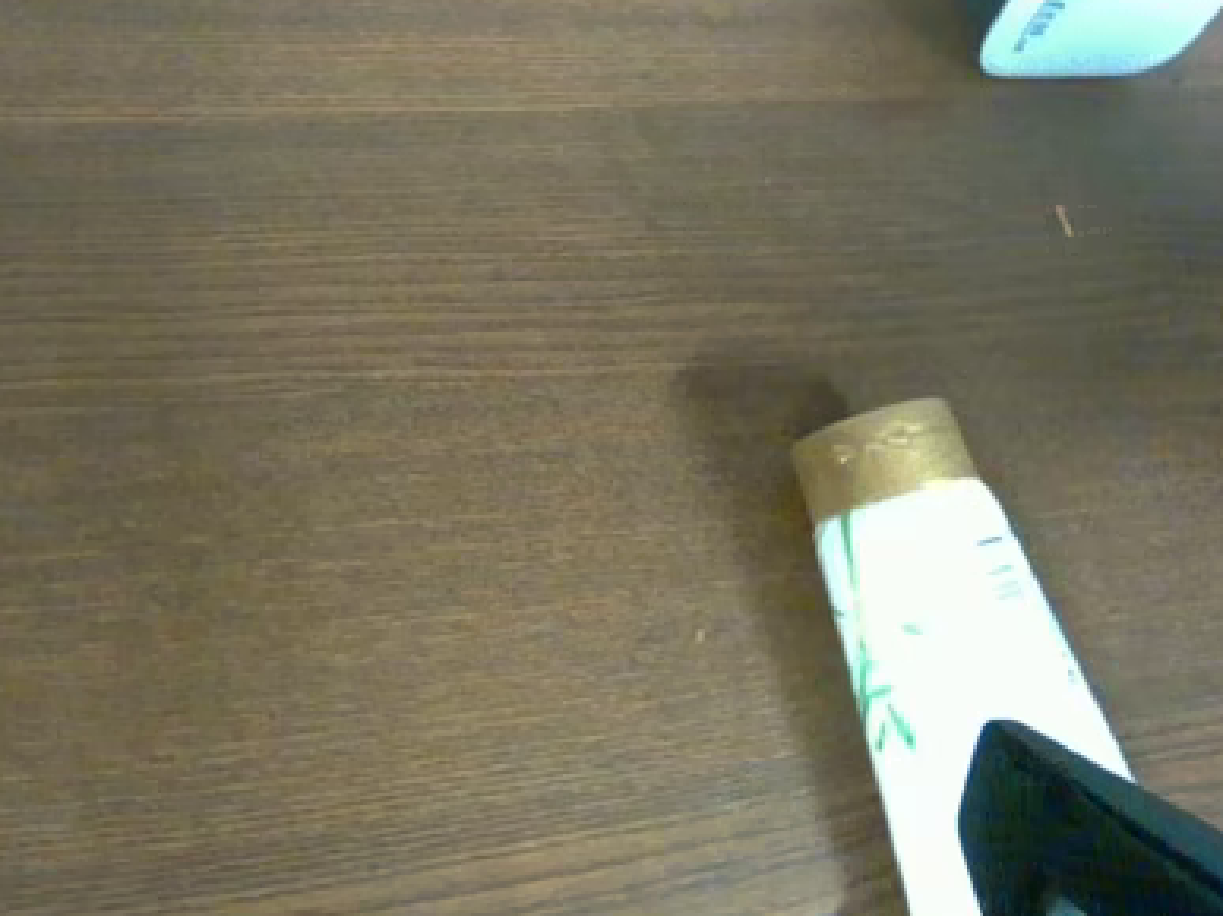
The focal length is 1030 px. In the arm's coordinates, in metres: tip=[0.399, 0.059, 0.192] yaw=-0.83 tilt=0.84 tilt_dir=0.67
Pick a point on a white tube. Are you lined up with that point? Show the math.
White tube: at (955, 645)
Going straight down, the gripper lands at: (394, 820)
Gap right in the picture ≈ 0.147 m
Gap up in the picture ≈ 0.044 m
Picture right, in the arm's axes = (cos(yaw), sin(yaw)) = (cos(-0.83), sin(-0.83)) = (0.675, -0.738)
Picture up, in the arm's axes = (-sin(yaw), cos(yaw)) = (0.738, 0.675)
Move = gap right · picture right + gap up · picture up = 0.147 · (0.675, -0.738) + 0.044 · (0.738, 0.675) = (0.132, -0.079) m
Target = tip + move = (0.399, 0.059) + (0.132, -0.079) = (0.531, -0.020) m
Length of the move = √(0.132² + (-0.079)²) = 0.154 m
Lined up (within 0.02 m)? 0.154 ≥ 0.02, so no
